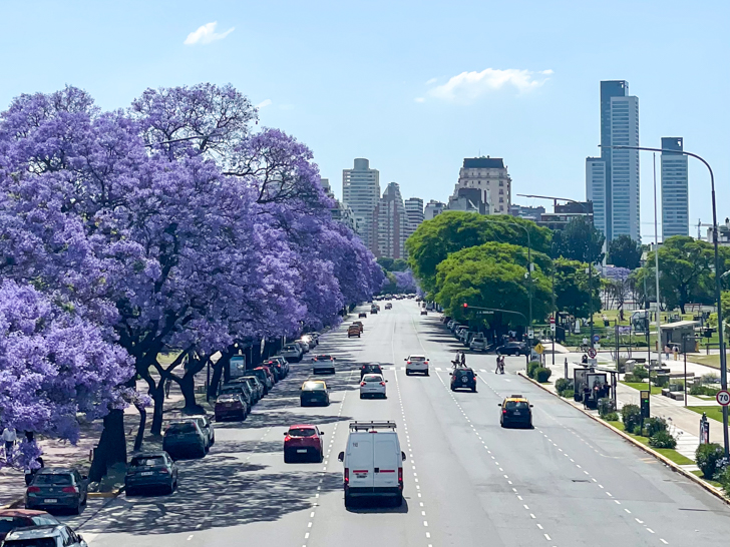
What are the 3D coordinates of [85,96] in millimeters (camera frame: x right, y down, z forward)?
(-13214, -8375, 49469)

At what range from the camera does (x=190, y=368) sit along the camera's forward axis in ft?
185

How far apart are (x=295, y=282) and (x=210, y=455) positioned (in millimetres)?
24243

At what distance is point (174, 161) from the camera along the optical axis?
44.1 metres

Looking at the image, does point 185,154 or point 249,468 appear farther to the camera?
point 185,154

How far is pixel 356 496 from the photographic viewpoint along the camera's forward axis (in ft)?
99.6

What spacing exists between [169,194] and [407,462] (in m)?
13.5

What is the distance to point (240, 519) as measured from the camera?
29.2 metres

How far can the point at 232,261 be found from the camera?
4122 centimetres

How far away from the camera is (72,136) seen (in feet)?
130

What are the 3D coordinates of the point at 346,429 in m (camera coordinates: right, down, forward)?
(-0.87, 7.29, 48.91)

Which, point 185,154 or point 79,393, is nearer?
point 79,393

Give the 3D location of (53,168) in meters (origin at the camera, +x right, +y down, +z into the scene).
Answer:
(-11.99, -4.03, 40.25)

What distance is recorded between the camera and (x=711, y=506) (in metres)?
31.7

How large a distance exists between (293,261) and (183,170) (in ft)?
94.1

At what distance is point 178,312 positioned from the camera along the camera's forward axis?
134 feet

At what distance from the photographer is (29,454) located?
2469 centimetres

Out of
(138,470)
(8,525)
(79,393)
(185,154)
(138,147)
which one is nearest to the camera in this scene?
(8,525)

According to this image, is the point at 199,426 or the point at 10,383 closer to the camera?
the point at 10,383

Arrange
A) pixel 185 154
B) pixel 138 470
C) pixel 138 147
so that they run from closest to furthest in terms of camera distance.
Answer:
pixel 138 470, pixel 138 147, pixel 185 154

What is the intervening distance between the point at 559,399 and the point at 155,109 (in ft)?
100

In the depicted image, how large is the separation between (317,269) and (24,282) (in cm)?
4437

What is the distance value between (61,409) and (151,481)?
24.2ft
